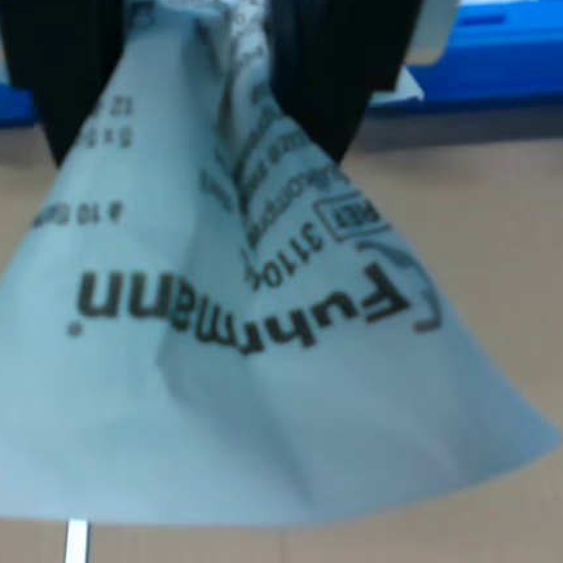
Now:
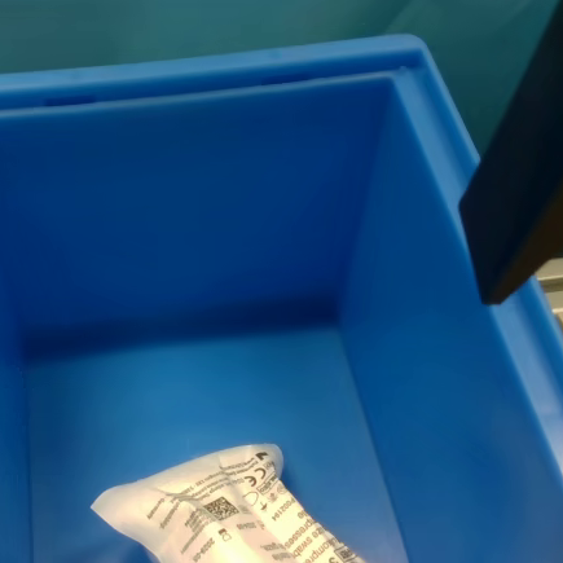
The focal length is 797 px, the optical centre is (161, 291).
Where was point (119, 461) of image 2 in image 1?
out of view
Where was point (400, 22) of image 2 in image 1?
out of view
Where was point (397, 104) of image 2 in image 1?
out of view
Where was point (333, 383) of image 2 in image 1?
out of view
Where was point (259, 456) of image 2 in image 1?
out of view
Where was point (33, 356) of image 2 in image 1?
out of view
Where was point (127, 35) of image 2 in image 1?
out of view
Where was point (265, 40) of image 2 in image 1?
out of view
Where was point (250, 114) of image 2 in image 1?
out of view
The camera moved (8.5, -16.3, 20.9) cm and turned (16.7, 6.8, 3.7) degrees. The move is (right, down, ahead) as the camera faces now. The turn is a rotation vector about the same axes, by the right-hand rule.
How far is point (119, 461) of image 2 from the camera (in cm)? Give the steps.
Same point in image 1: out of view, so can't triangulate
Depth by eye ≈ 30.0 cm
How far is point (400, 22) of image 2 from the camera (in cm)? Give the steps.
Same point in image 1: out of view, so can't triangulate
Depth by eye ≈ 37.2 cm
